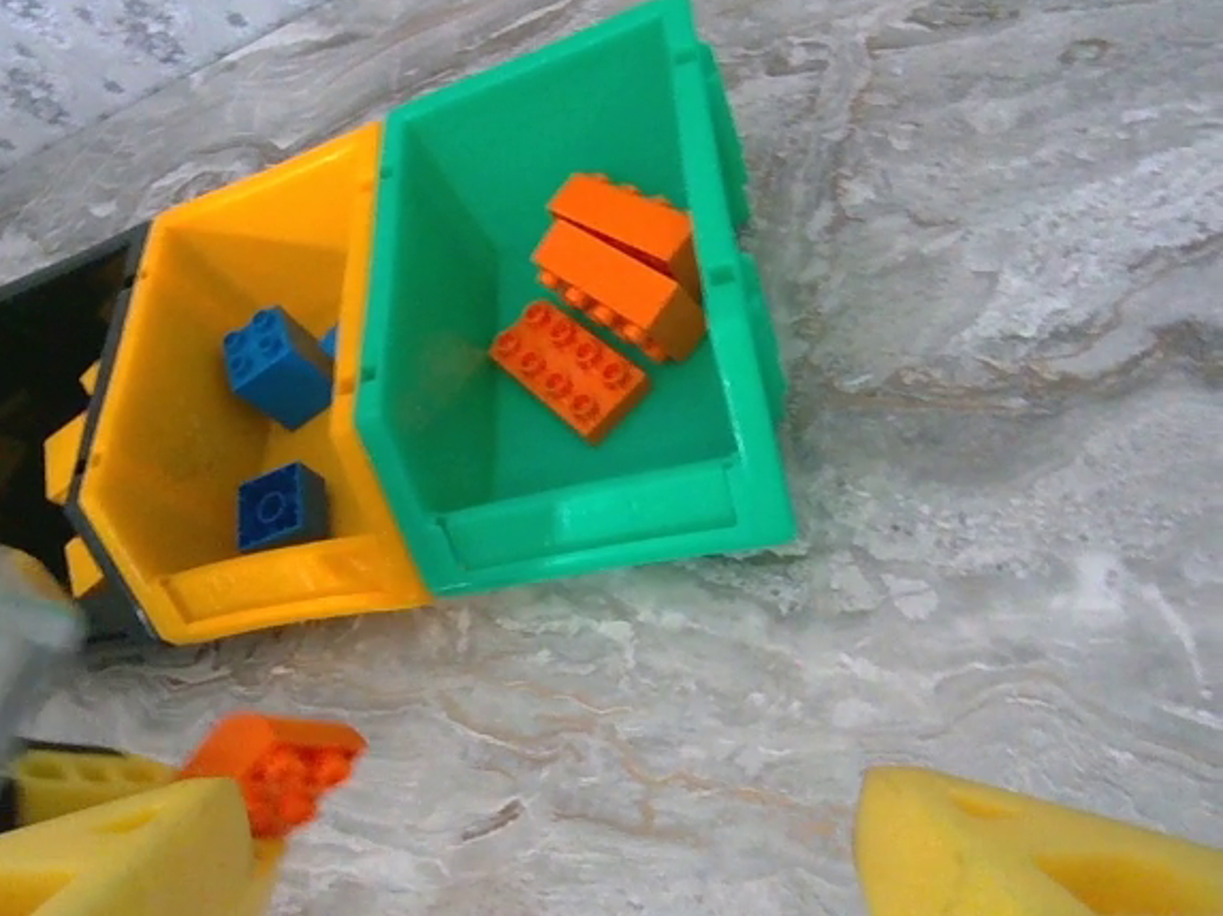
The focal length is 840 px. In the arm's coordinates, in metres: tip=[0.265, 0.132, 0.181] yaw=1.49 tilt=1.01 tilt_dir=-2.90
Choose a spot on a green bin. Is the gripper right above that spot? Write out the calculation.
Green bin: pixel (694, 434)
Where the gripper would land: (823, 885)
Error right in the picture ≈ -0.020 m
Error up in the picture ≈ 0.145 m
Picture right, in the arm's axes = (cos(yaw), sin(yaw)) = (cos(1.49), sin(1.49)) = (0.081, 0.997)
Picture up, in the arm's axes = (-sin(yaw), cos(yaw)) = (-0.997, 0.081)
Move = error right · picture right + error up · picture up = -0.020 · (0.081, 0.997) + 0.145 · (-0.997, 0.081) = (-0.146, -0.008) m
Target = tip + move = (0.265, 0.132) + (-0.146, -0.008) = (0.119, 0.124) m
Length of the move = √((-0.146)² + (-0.008)²) = 0.146 m
Lined up (within 0.02 m)? 0.146 ≥ 0.02, so no
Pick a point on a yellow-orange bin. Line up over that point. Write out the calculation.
Yellow-orange bin: pixel (280, 235)
Where the gripper would land: (823, 885)
Error right in the picture ≈ -0.174 m
Error up in the picture ≈ 0.259 m
Picture right, in the arm's axes = (cos(yaw), sin(yaw)) = (cos(1.49), sin(1.49)) = (0.081, 0.997)
Picture up, in the arm's axes = (-sin(yaw), cos(yaw)) = (-0.997, 0.081)
Move = error right · picture right + error up · picture up = -0.174 · (0.081, 0.997) + 0.259 · (-0.997, 0.081) = (-0.272, -0.152) m
Target = tip + move = (0.265, 0.132) + (-0.272, -0.152) = (-0.007, -0.020) m
Length of the move = √((-0.272)² + (-0.152)²) = 0.312 m
Lined up already (within 0.02 m)? 0.312 ≥ 0.02, so no
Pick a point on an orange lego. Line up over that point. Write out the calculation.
Orange lego: pixel (590, 385)
Where the gripper would land: (823, 885)
Error right in the picture ≈ -0.053 m
Error up in the picture ≈ 0.170 m
Picture right, in the arm's axes = (cos(yaw), sin(yaw)) = (cos(1.49), sin(1.49)) = (0.081, 0.997)
Picture up, in the arm's axes = (-sin(yaw), cos(yaw)) = (-0.997, 0.081)
Move = error right · picture right + error up · picture up = -0.053 · (0.081, 0.997) + 0.170 · (-0.997, 0.081) = (-0.174, -0.039) m
Target = tip + move = (0.265, 0.132) + (-0.174, -0.039) = (0.091, 0.093) m
Length of the move = √((-0.174)² + (-0.039)²) = 0.178 m
Lined up already (within 0.02 m)? 0.178 ≥ 0.02, so no
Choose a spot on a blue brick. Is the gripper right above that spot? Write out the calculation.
Blue brick: pixel (280, 507)
Where the gripper would land: (823, 885)
Error right in the picture ≈ -0.190 m
Error up in the picture ≈ 0.148 m
Picture right, in the arm's axes = (cos(yaw), sin(yaw)) = (cos(1.49), sin(1.49)) = (0.081, 0.997)
Picture up, in the arm's axes = (-sin(yaw), cos(yaw)) = (-0.997, 0.081)
Move = error right · picture right + error up · picture up = -0.190 · (0.081, 0.997) + 0.148 · (-0.997, 0.081) = (-0.163, -0.177) m
Target = tip + move = (0.265, 0.132) + (-0.163, -0.177) = (0.102, -0.045) m
Length of the move = √((-0.163)² + (-0.177)²) = 0.241 m
Lined up (within 0.02 m)? 0.241 ≥ 0.02, so no
